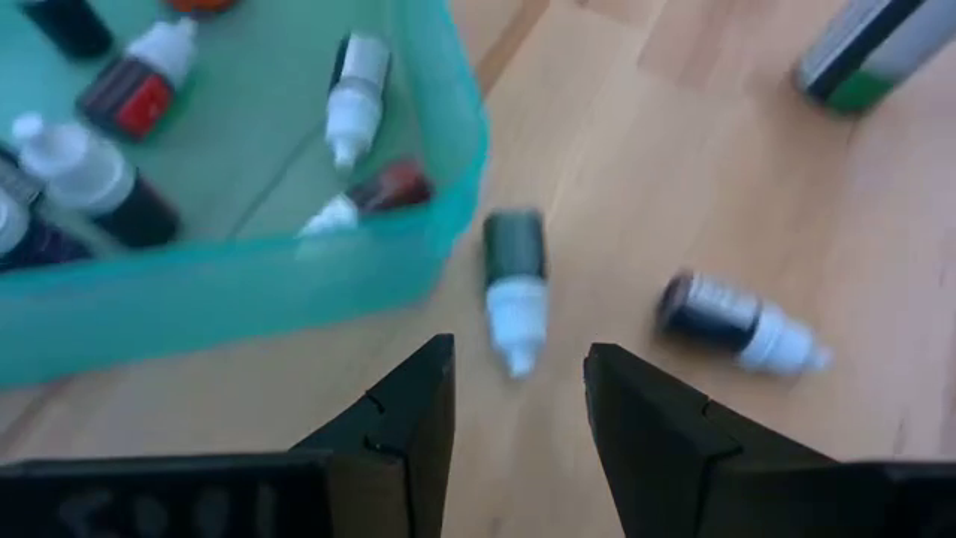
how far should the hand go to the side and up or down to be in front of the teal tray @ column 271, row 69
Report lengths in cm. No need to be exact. 9 to the left / 7 up
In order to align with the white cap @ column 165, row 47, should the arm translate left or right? left
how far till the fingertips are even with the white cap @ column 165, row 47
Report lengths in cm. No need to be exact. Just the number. 8
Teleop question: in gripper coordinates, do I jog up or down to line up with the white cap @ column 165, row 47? up
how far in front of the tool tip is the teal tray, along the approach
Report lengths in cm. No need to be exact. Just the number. 10
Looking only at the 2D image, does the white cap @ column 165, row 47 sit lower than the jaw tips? no
